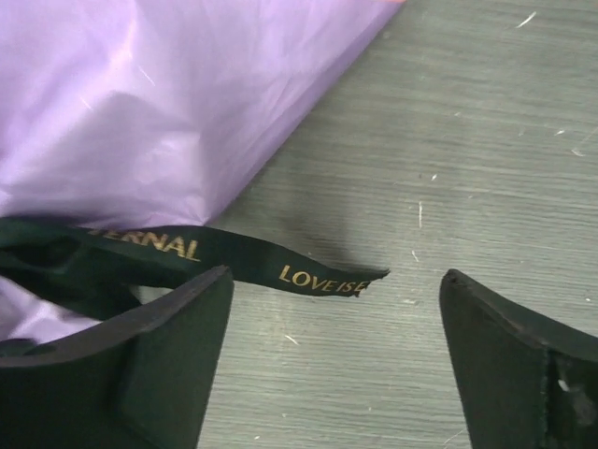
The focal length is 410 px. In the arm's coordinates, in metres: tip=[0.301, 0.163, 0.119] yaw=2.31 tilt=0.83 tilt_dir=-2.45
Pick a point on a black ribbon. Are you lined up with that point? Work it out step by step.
Black ribbon: pixel (77, 266)
Spot straight below the gripper: (326, 250)
Error right in the image ~ -0.113 m
Error up in the image ~ 0.000 m
Image right, in the arm's axes = (cos(yaw), sin(yaw)) = (cos(2.31), sin(2.31)) = (-0.674, 0.739)
Image up, in the arm's axes = (-sin(yaw), cos(yaw)) = (-0.739, -0.674)
Move = error right * image right + error up * image up = -0.113 * (-0.674, 0.739) + 0.000 * (-0.739, -0.674) = (0.076, -0.084) m
Target = tip + move = (0.301, 0.163) + (0.076, -0.084) = (0.377, 0.079) m
Distance to move = sqrt(0.076**2 + (-0.084)**2) = 0.113 m
Lined up (within 0.02 m)? 0.113 >= 0.02, so no
